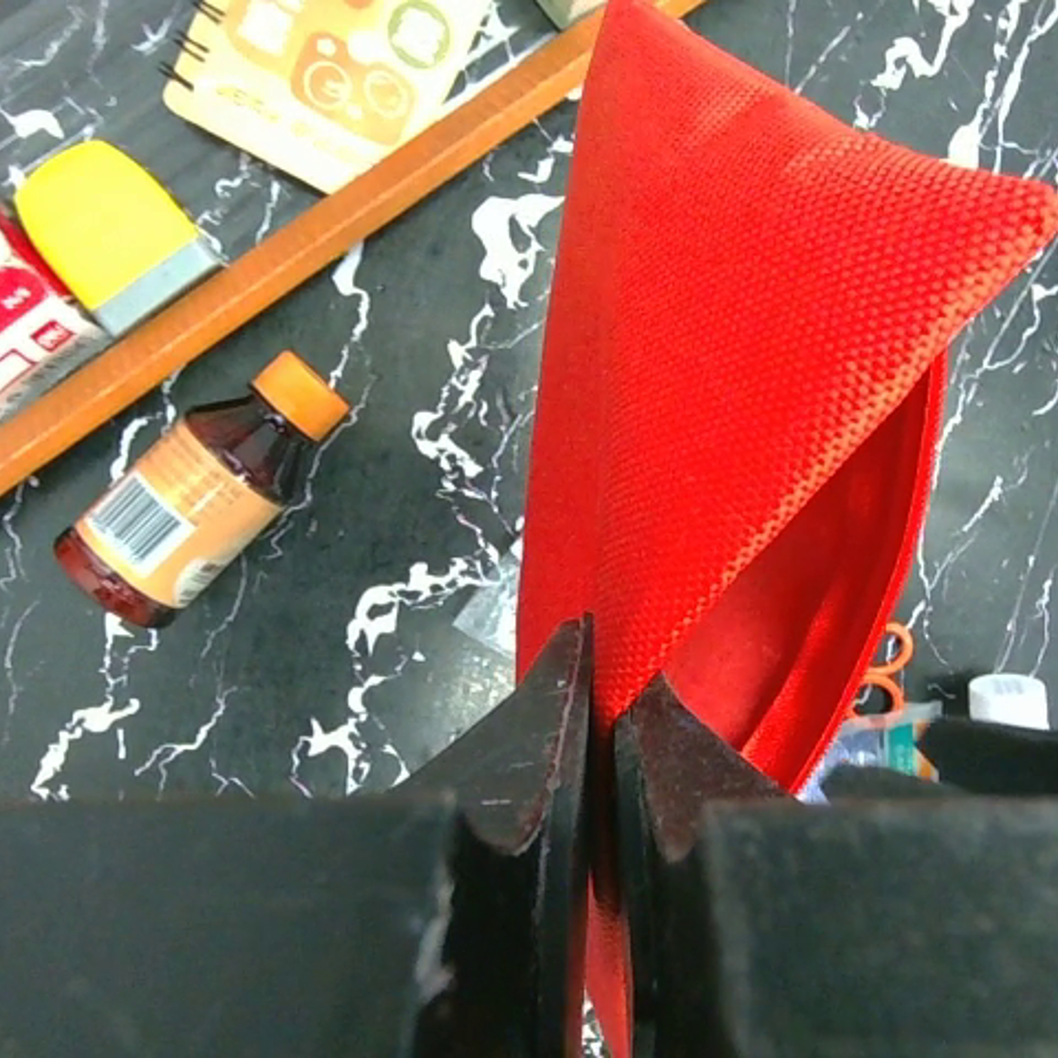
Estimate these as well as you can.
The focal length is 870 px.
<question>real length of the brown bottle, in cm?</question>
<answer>9.9 centimetres or so.</answer>
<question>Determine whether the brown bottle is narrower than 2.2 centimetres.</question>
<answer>nope</answer>
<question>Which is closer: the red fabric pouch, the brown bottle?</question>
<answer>The red fabric pouch.</answer>
